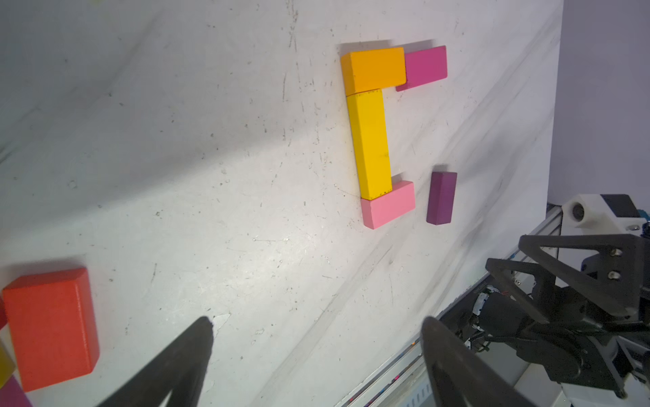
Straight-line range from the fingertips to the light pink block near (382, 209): 15 centimetres.
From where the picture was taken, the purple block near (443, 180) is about 27 centimetres away.
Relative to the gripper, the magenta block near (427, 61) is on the right.
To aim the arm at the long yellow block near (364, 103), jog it 4 centimetres right and 7 centimetres up.
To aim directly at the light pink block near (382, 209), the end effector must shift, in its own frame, down.
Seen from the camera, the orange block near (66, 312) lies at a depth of 13 centimetres.
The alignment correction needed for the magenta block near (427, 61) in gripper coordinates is 11 centimetres right and 10 centimetres up.
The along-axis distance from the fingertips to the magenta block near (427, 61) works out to 19 centimetres.
